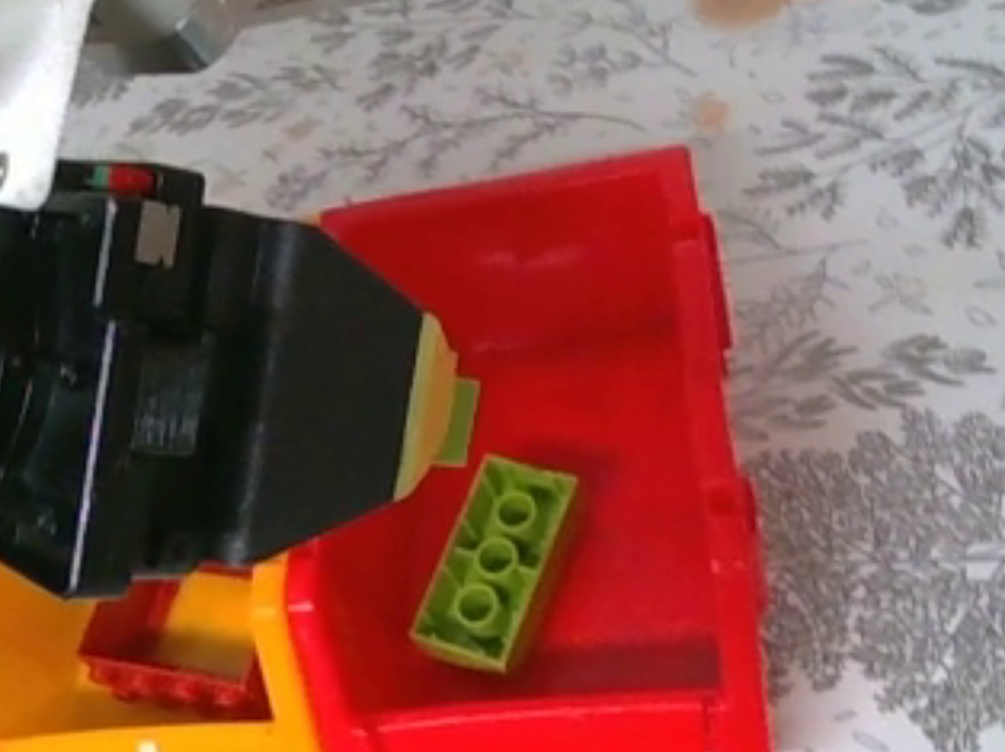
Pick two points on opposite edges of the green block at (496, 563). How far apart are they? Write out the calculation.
True size ≈ 3.5 cm
Opposite edges: (449, 544), (553, 587)
Apparent size = √((553 − 449)² + (587 − 544)²) = 113 px
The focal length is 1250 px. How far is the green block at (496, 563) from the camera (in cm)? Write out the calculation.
Distance from the camera = focal length × true size ÷ apparent size = 1250 × 3.5 ÷ 113 = 38.7 cm
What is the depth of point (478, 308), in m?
0.434
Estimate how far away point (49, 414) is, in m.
0.191
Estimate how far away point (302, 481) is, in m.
0.212
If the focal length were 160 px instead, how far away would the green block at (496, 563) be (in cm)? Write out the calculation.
Distance from the camera = focal length × true size ÷ apparent size = 160 × 3.5 ÷ 113 = 5.0 cm
